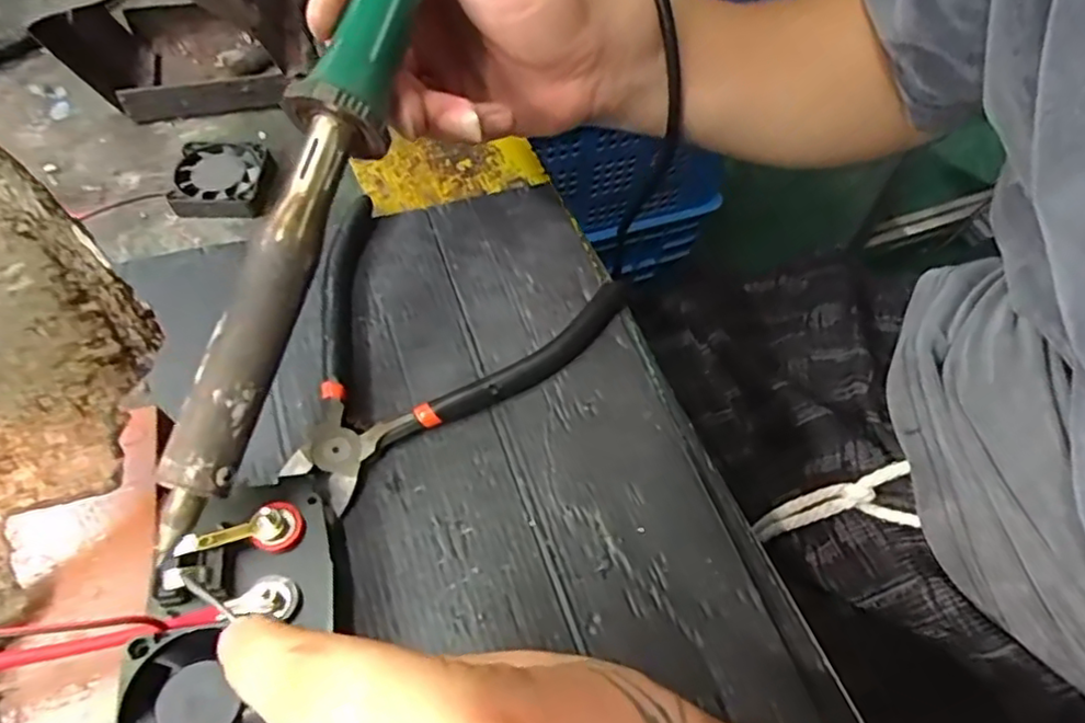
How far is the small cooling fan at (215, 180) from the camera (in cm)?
32.4
